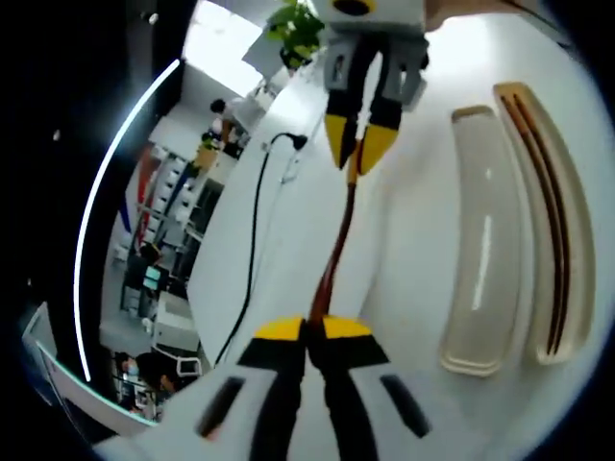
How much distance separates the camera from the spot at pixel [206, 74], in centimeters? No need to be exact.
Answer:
267 centimeters
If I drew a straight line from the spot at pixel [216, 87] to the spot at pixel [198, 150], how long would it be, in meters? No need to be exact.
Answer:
1.95 meters
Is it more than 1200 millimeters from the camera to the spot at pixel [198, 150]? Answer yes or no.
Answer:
yes
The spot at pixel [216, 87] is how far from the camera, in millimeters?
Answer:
3045 millimeters
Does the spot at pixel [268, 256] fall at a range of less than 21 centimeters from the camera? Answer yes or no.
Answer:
no
